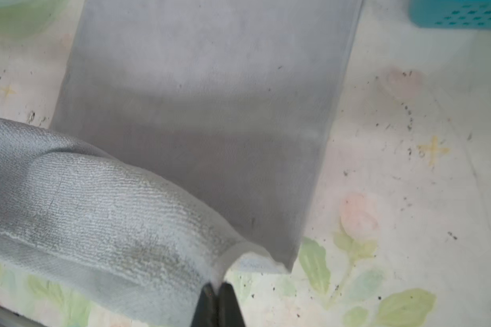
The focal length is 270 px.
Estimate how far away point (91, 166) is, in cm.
17.0
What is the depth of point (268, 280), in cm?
28.0
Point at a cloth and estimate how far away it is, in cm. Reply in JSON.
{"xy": [212, 41], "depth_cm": 31.4}
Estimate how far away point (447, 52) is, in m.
0.26
